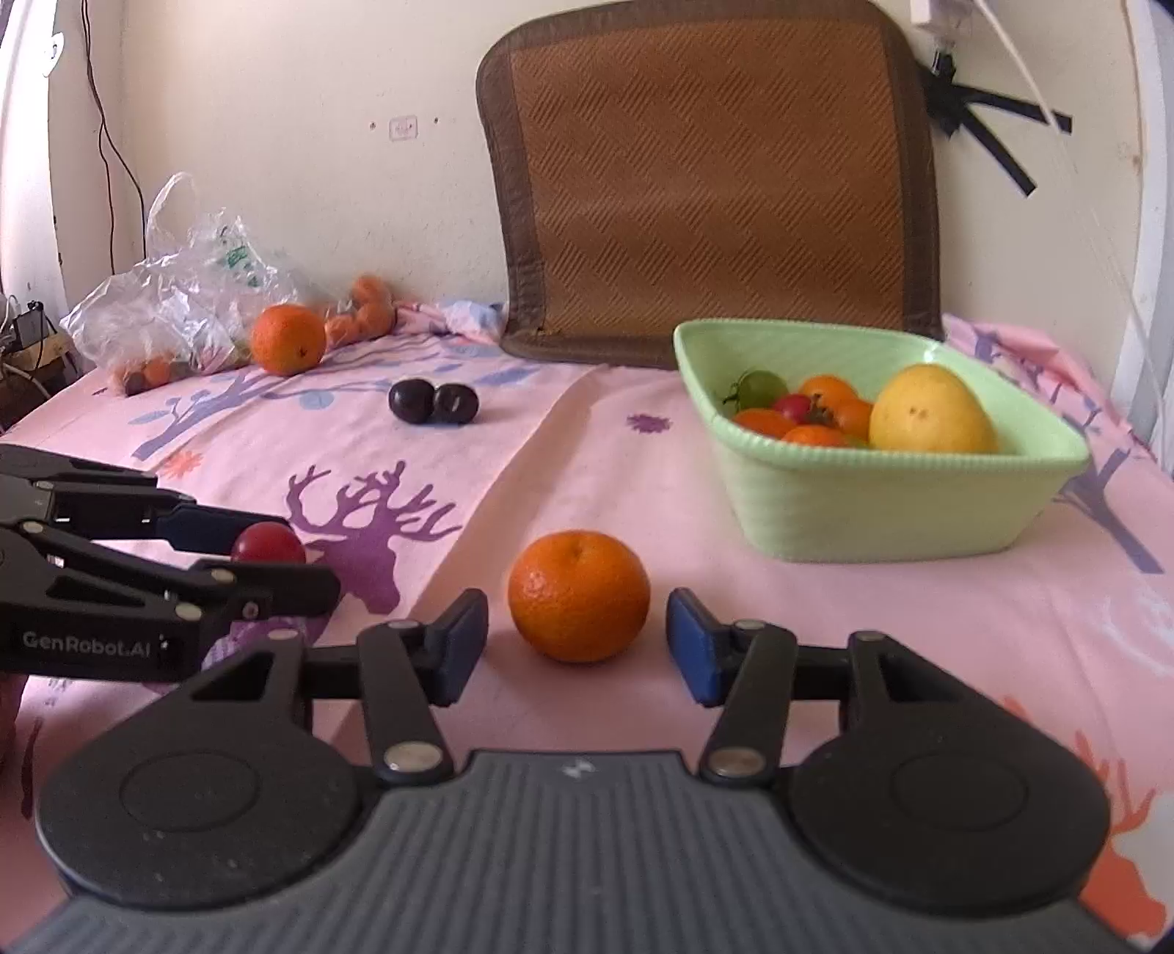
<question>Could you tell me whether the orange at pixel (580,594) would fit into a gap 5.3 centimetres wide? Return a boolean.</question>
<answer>true</answer>
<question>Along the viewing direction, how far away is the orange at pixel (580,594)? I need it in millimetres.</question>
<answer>144 millimetres</answer>
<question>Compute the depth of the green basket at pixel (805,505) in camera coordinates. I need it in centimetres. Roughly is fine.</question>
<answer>16 centimetres</answer>
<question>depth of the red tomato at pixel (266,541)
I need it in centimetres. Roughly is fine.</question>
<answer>17 centimetres</answer>
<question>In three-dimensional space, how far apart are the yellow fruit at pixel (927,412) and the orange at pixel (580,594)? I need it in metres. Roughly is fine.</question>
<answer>0.15 metres</answer>
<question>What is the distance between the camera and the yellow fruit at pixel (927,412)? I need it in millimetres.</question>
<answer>175 millimetres</answer>
